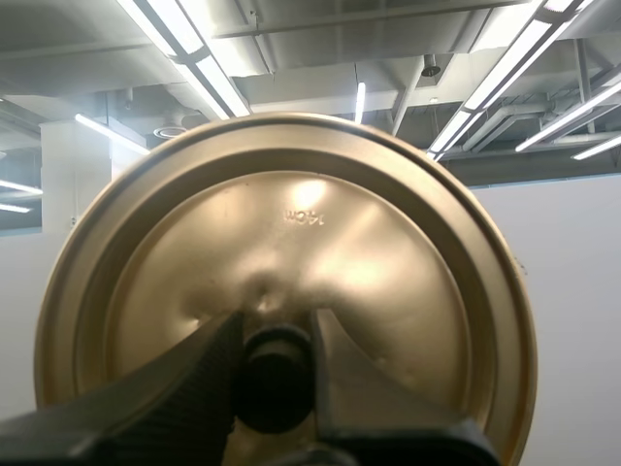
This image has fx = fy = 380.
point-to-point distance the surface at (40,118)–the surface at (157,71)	5.6 feet.
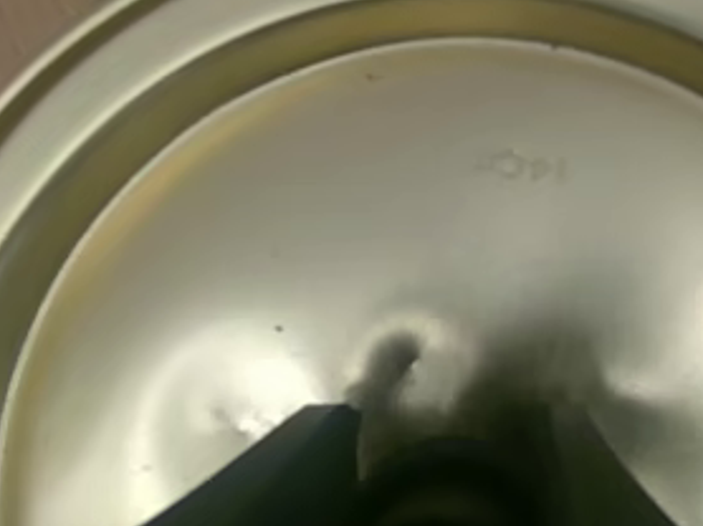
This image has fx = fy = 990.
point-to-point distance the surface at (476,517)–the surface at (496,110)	0.2 feet.
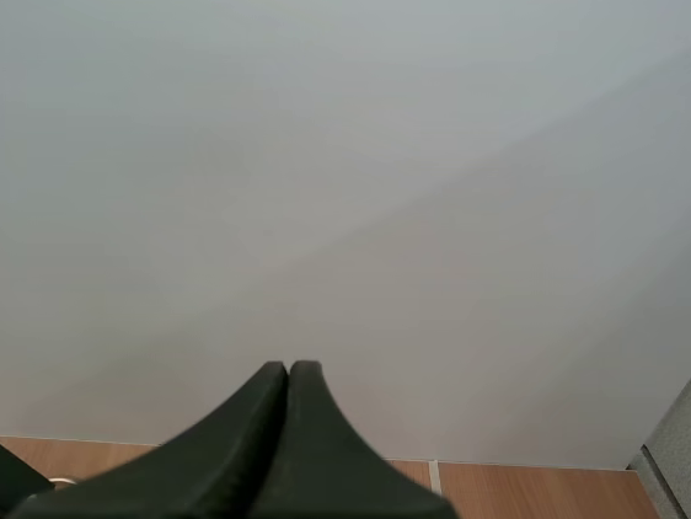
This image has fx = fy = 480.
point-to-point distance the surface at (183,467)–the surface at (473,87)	1.1 feet.
